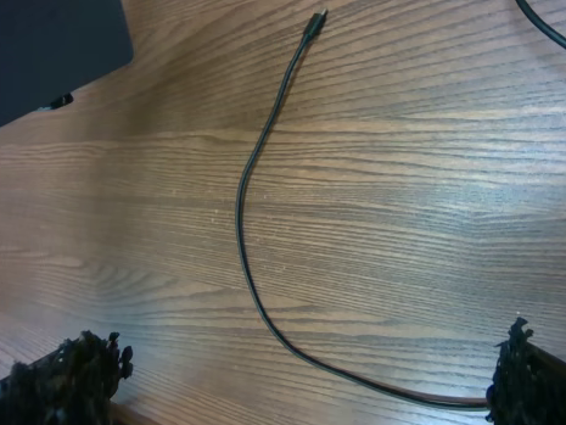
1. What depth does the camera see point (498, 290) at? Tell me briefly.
In camera coordinates, point (498, 290) has a depth of 27.0 cm.
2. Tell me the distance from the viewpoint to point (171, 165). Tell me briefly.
The depth at point (171, 165) is 45.3 cm.
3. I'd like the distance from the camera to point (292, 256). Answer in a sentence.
The distance from the camera to point (292, 256) comes out to 36.6 cm.
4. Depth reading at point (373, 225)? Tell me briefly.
The z-distance from the camera to point (373, 225) is 32.1 cm.
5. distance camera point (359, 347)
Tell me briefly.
Point (359, 347) has a depth from the camera of 33.3 cm.
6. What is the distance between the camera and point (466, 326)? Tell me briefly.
The photo places point (466, 326) at a depth of 28.3 cm.
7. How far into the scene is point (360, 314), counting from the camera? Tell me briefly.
The z-distance from the camera to point (360, 314) is 33.1 cm.
